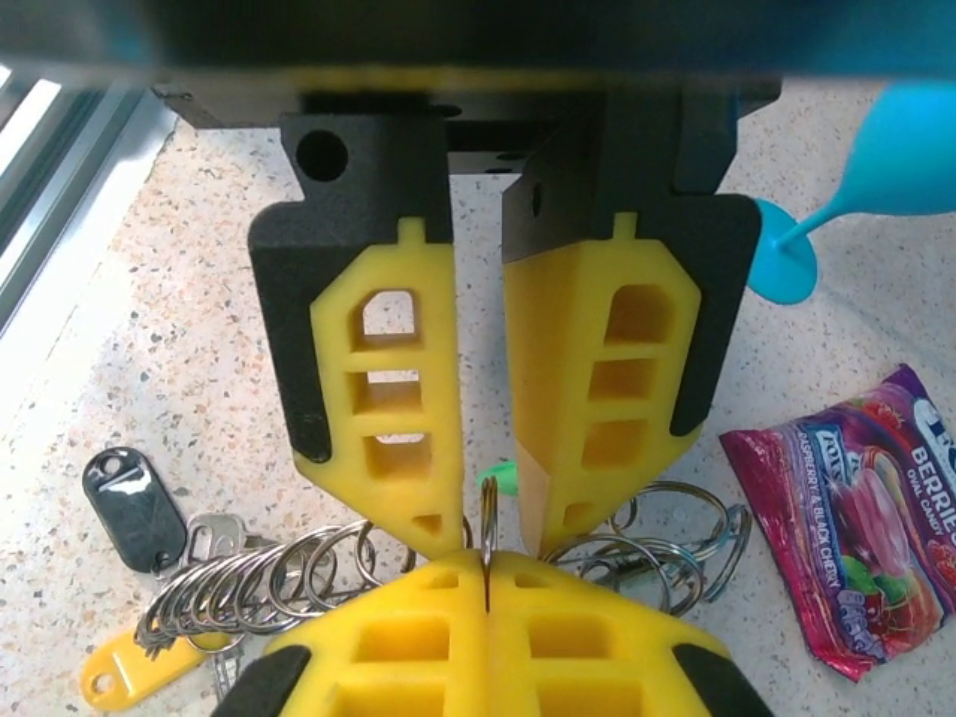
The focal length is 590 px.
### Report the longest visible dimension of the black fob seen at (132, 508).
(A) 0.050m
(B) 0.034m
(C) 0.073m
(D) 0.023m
(A)

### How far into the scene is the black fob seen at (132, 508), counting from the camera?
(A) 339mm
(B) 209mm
(B)

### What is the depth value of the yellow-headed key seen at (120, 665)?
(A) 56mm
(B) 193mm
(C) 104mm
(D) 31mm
(B)

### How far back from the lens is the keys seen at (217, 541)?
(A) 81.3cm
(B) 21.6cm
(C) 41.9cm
(B)

